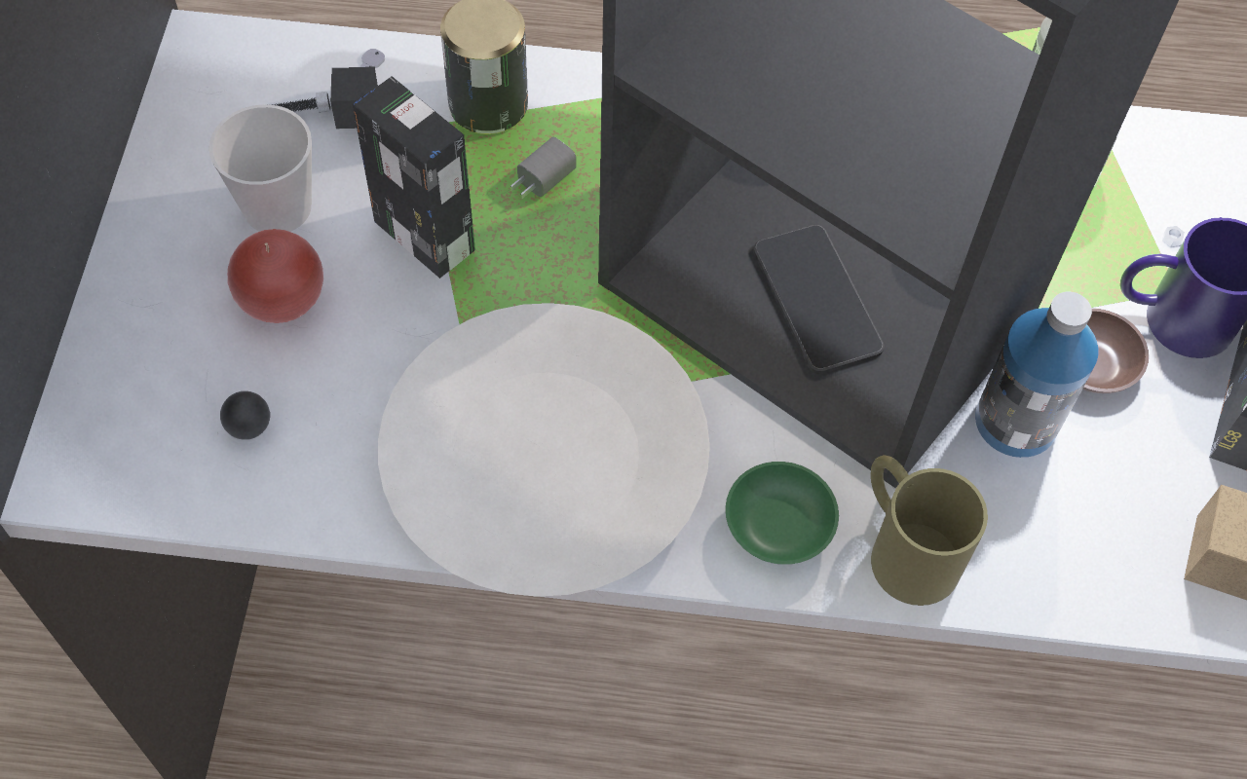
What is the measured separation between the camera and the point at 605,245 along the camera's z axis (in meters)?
1.346

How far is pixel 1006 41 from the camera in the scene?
1182 millimetres

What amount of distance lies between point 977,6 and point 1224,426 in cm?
147.5

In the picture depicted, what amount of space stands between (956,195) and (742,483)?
30.7 cm

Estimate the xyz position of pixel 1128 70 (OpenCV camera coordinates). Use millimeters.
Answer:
(333, -210, 1059)

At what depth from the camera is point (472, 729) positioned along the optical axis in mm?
2006

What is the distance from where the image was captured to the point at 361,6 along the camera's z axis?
2602mm

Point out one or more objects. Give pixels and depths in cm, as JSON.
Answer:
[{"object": "plate", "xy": [544, 449], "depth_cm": 131.6}, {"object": "bottle", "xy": [1038, 377], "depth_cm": 122.4}]

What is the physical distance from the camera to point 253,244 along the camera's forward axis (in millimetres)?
1329

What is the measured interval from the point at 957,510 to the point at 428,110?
1.720ft

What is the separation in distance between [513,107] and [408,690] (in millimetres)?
871

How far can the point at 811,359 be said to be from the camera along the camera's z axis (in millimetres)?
1347

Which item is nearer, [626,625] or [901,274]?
[901,274]

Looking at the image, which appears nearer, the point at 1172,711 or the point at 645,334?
the point at 645,334

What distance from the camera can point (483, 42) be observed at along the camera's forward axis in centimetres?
139.4

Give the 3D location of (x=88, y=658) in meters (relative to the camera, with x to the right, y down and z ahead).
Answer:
(-0.505, 0.254, 1.515)

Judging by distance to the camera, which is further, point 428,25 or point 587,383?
point 428,25

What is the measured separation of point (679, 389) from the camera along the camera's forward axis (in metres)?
1.328
